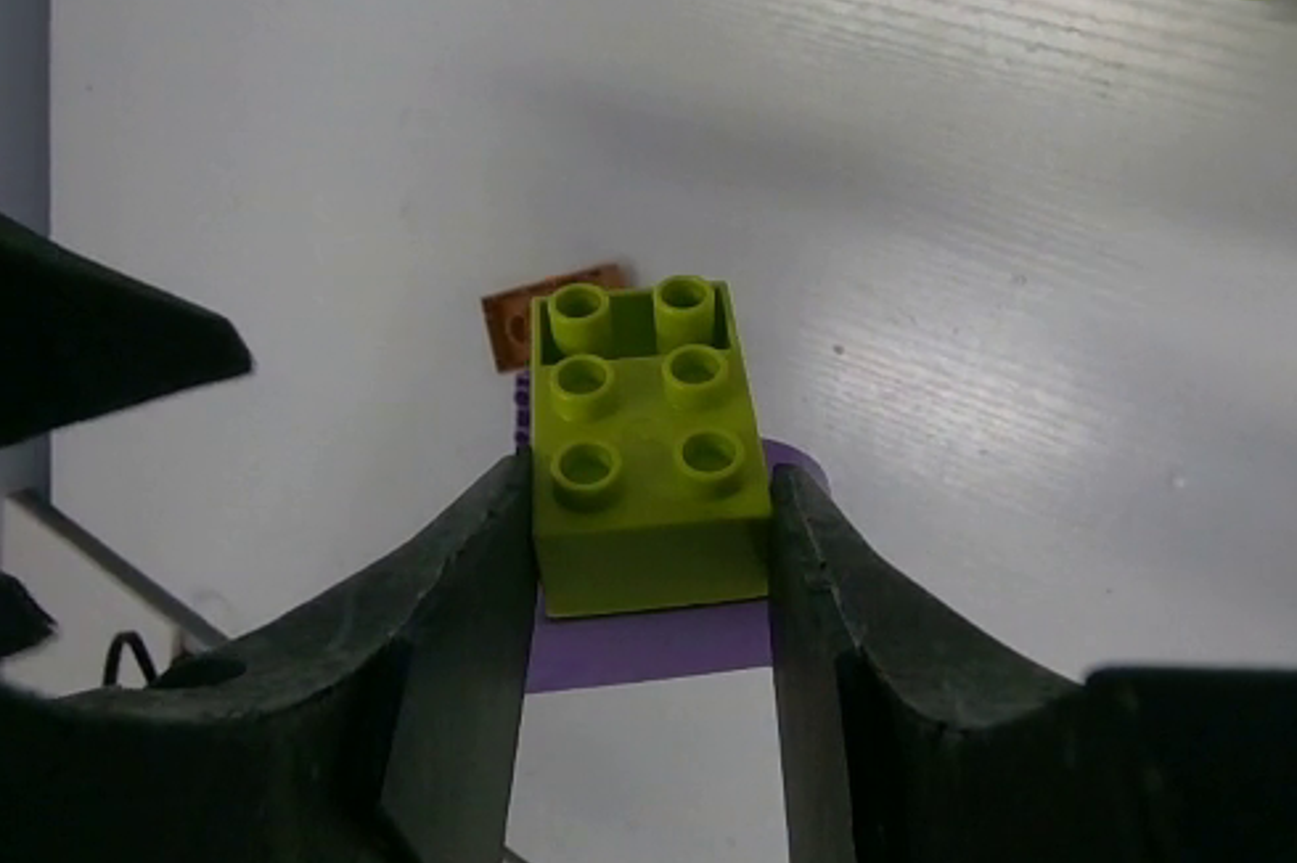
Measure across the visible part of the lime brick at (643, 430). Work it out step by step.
True size: about 4.8 cm
Edge pixels: (630, 292), (660, 608)
Apparent size = sqrt((660 - 630)^2 + (608 - 292)^2) = 317 px
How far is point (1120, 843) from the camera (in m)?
0.033
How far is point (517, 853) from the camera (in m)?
0.470
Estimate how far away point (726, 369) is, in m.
0.150
